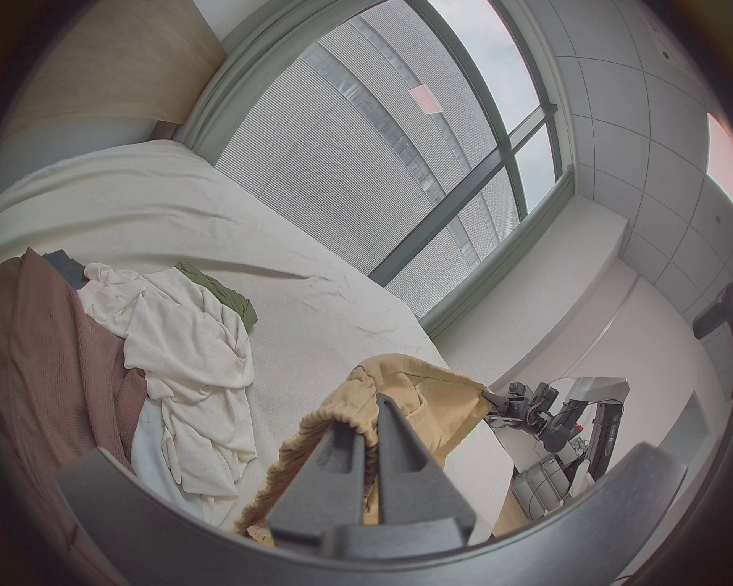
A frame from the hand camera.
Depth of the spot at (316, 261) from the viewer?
84.1 centimeters
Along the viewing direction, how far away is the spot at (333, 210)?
120.6 centimeters
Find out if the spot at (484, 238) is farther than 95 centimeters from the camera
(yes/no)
yes
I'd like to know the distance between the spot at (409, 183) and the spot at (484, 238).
98.2 centimeters
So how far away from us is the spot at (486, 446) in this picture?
65.9 centimeters
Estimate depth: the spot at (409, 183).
127.9 centimeters
